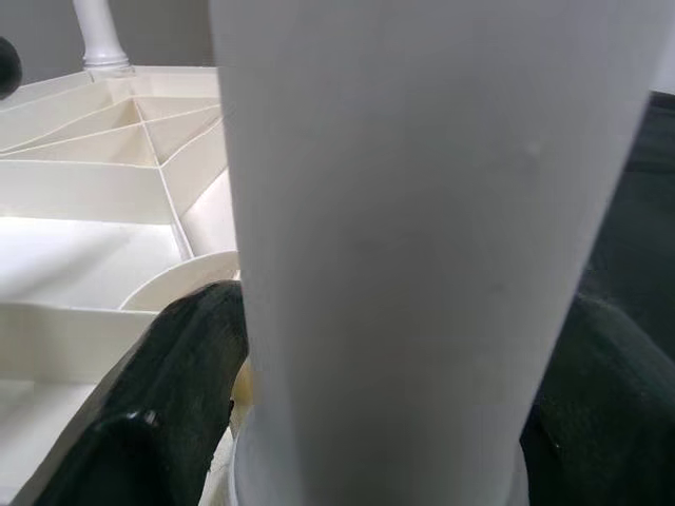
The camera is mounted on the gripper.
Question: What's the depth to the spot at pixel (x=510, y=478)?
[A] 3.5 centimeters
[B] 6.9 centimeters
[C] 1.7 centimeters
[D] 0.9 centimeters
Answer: B

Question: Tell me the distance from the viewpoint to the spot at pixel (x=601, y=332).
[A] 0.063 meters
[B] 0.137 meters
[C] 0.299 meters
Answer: A

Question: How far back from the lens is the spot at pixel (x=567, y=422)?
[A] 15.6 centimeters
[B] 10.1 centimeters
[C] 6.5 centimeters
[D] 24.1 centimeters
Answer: C

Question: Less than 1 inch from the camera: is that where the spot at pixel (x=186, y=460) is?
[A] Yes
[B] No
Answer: B

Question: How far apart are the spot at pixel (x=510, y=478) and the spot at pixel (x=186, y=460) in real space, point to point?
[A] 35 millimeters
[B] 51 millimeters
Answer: B

